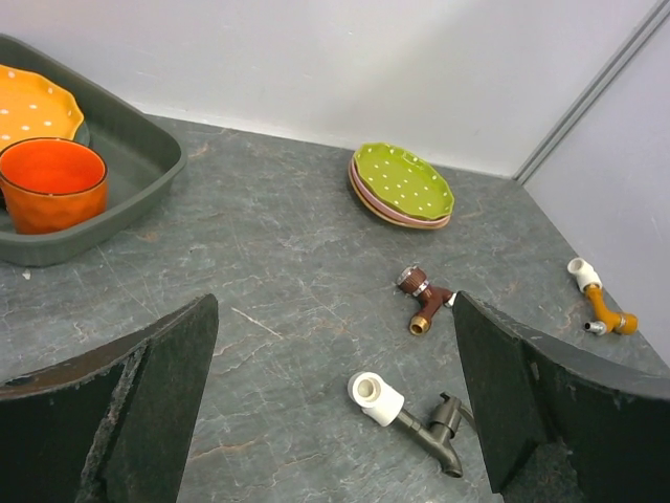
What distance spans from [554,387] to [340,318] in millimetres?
438

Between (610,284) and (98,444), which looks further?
(610,284)

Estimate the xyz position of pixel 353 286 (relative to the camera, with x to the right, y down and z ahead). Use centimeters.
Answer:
(1.7, 4.6, 56.0)

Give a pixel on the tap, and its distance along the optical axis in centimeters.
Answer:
(440, 424), 44.1 centimeters

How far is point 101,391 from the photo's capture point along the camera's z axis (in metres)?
0.076

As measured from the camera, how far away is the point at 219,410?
386mm

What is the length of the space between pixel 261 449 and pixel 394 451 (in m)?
0.140

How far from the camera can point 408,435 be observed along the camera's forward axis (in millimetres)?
432

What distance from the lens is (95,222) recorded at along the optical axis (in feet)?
1.310

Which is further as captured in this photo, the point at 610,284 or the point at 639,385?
the point at 610,284

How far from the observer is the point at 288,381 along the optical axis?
432 mm

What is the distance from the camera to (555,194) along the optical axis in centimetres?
97.4

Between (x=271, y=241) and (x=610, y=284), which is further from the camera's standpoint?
(x=610, y=284)

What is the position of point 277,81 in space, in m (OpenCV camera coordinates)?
(-0.107, -0.291, 0.693)

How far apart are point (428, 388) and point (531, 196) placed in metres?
0.722

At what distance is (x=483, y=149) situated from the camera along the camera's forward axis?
3.139ft

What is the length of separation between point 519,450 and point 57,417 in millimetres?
97

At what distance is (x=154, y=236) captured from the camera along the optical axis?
49.1 centimetres
